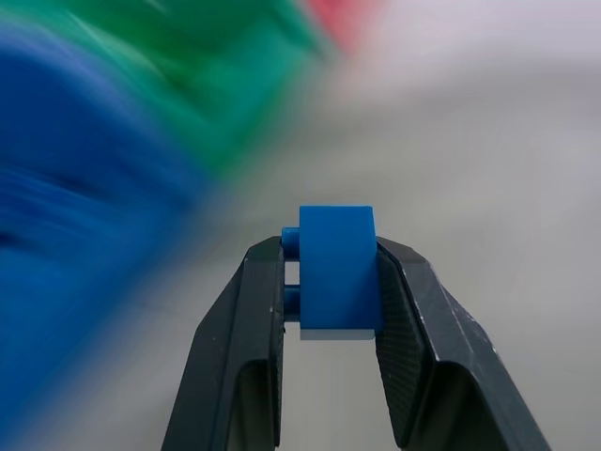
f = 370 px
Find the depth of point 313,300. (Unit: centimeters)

7.9 cm

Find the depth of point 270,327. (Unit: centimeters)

6.2 cm

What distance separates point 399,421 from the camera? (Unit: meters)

0.067 m

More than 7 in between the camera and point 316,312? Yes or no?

No

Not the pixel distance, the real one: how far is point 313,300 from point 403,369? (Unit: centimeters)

2.3 cm

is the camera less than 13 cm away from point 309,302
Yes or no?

Yes

